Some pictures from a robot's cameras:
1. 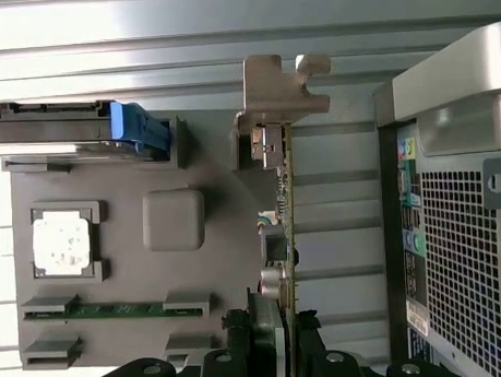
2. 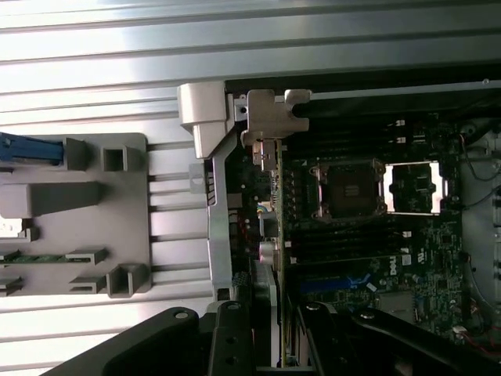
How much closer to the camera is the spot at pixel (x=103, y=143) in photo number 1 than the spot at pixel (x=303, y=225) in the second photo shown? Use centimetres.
18.7cm
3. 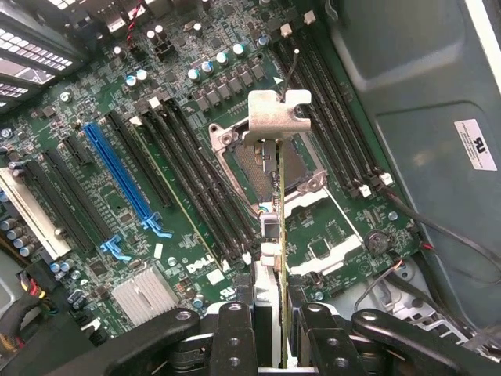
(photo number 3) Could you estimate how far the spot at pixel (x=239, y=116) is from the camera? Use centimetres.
25.9cm
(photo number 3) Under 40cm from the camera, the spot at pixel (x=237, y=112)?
Yes
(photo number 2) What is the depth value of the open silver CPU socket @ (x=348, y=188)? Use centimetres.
38.4cm
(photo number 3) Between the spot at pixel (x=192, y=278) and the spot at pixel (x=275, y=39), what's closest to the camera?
The spot at pixel (x=275, y=39)
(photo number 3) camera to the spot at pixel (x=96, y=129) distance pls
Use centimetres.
25.2cm
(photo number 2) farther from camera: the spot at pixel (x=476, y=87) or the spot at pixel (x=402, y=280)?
The spot at pixel (x=402, y=280)
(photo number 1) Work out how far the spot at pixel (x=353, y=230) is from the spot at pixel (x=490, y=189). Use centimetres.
15.9cm
